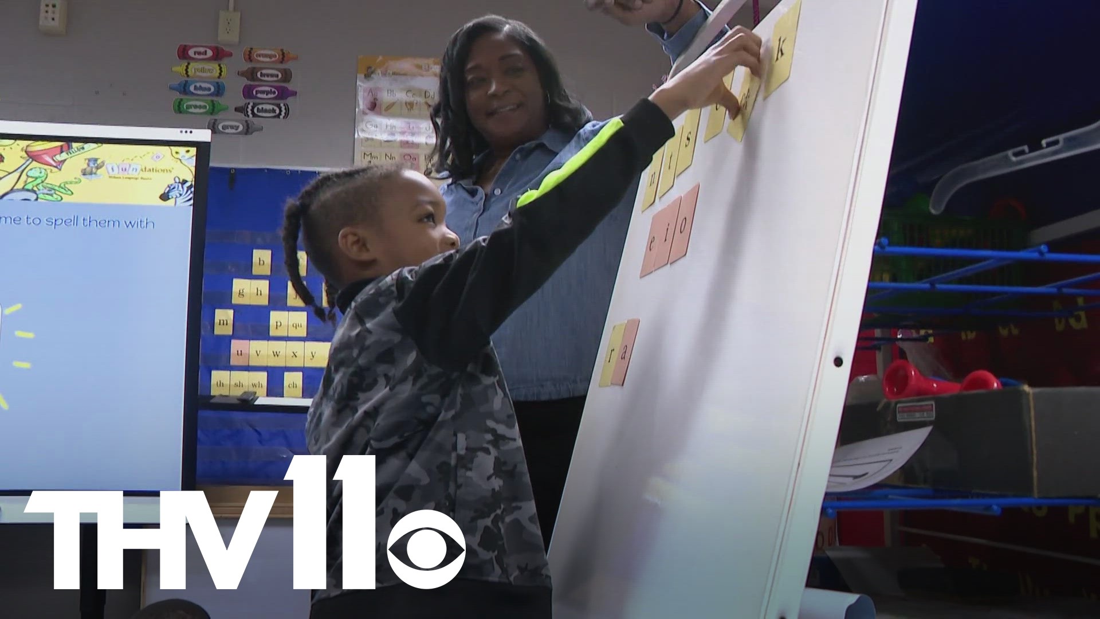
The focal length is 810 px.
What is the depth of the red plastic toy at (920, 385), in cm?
76.9
